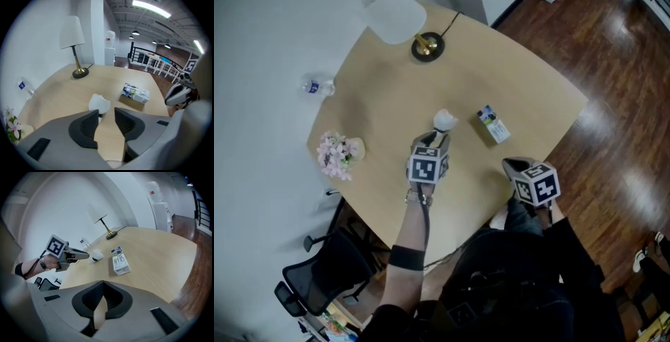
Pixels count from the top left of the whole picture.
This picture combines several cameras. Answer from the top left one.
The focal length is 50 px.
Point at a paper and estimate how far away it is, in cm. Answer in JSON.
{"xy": [99, 103], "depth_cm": 13.5}
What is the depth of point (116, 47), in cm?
368.1
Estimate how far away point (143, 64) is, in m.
2.461
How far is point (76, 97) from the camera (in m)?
0.213
